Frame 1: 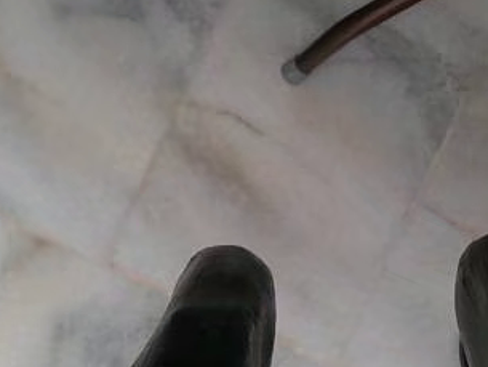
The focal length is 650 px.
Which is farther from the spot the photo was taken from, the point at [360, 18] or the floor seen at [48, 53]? floor seen at [48, 53]
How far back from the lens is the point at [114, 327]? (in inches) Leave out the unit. 28.3
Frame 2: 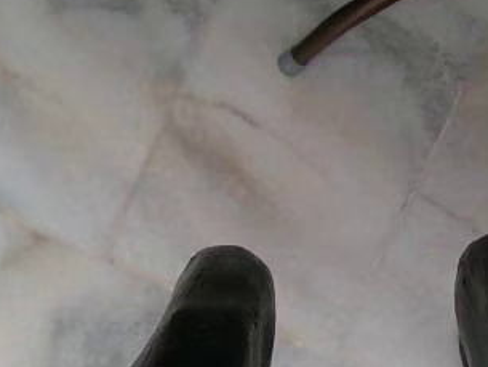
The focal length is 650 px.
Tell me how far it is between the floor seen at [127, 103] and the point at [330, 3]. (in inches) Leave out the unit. 9.7
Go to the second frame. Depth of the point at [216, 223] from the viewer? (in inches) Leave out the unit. 27.6
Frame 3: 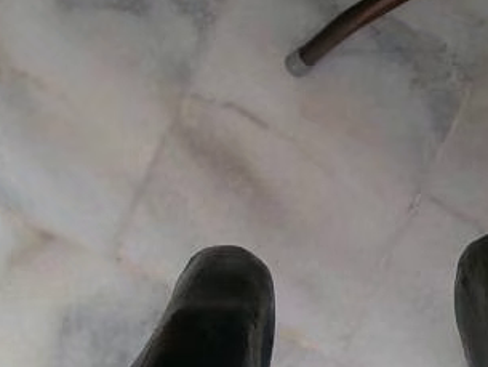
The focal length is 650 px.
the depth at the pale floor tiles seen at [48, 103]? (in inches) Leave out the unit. 31.2
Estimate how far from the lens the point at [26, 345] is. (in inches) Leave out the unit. 29.5
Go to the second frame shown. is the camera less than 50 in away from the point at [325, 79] Yes.
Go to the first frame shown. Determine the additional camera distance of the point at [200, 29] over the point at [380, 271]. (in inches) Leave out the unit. 4.1
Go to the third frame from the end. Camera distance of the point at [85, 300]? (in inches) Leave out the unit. 28.8
